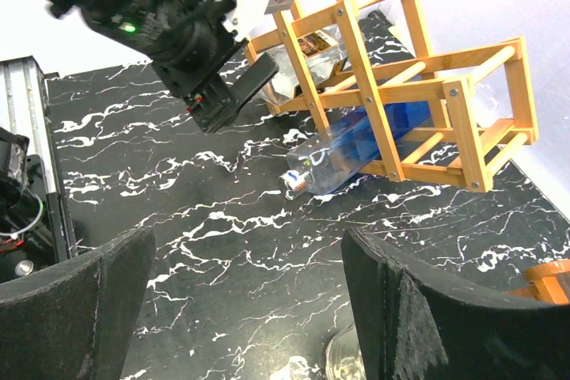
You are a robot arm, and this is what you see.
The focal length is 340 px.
Query: right of the claw: the rack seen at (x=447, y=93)?
A: No
B: Yes
Result: B: Yes
Query: From the tips of the fingers, how far is it to the labelled bottle seen at (x=326, y=160)?
A: 31.1cm
B: 57.2cm
Result: A: 31.1cm
Query: How far away from the viewer does the rack sit?
A: 63.4cm
B: 33.4cm
Result: B: 33.4cm
